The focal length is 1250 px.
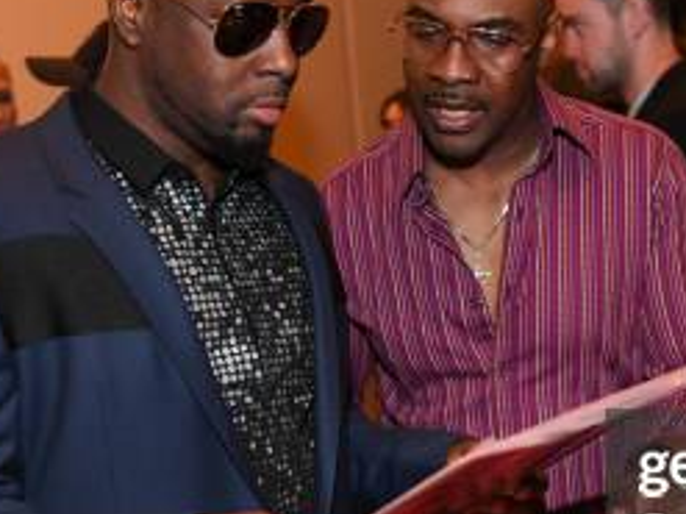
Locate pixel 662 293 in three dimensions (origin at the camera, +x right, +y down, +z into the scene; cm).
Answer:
(49, 6, 190)

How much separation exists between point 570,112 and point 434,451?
2.31ft

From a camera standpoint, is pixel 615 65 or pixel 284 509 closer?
pixel 284 509

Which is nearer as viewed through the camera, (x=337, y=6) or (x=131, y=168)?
(x=131, y=168)

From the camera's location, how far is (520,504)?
1462 millimetres

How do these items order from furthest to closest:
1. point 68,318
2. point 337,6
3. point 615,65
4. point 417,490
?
point 337,6 > point 615,65 > point 68,318 > point 417,490

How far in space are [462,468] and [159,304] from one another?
0.49 metres

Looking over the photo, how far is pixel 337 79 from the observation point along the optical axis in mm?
4462

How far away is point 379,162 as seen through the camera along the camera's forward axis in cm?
206

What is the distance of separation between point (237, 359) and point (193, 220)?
0.58 ft

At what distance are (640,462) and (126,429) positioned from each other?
0.59 meters

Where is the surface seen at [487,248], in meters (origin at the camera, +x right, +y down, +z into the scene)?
(0.23, -0.01, 1.99)

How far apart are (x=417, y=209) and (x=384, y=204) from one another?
0.19 feet

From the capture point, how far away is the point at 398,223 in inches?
78.5

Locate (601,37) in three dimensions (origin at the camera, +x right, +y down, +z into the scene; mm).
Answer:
(644, -546, 3097)

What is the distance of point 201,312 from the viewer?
4.92 feet

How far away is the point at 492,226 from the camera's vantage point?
2007mm

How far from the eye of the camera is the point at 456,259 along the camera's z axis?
194 cm

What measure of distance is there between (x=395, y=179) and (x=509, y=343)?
33 centimetres

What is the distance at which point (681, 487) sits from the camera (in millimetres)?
1441

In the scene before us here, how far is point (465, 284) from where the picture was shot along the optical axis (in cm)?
193

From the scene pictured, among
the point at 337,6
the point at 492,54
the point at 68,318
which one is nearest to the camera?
the point at 68,318

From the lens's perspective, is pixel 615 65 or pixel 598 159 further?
pixel 615 65
